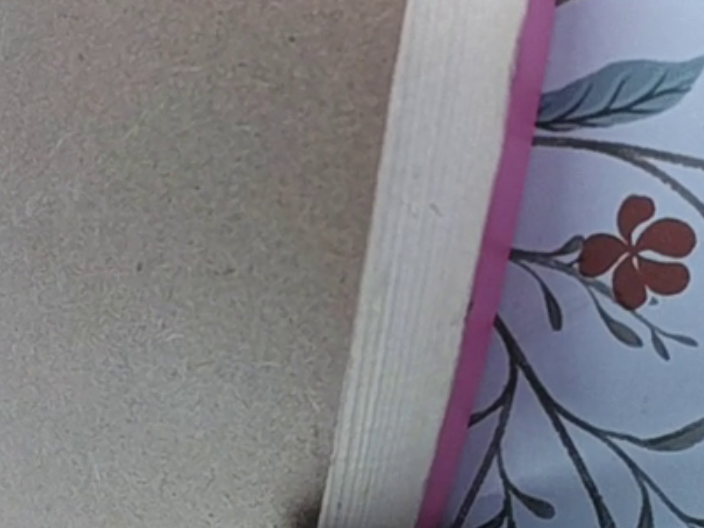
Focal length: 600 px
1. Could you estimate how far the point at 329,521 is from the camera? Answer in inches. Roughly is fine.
4 inches
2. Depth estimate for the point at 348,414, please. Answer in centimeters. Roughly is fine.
8 centimeters
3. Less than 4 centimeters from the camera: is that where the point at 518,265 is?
No
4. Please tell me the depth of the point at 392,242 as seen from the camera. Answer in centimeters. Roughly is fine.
8 centimeters
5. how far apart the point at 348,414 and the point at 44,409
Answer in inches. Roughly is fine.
3 inches
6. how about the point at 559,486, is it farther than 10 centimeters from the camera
No
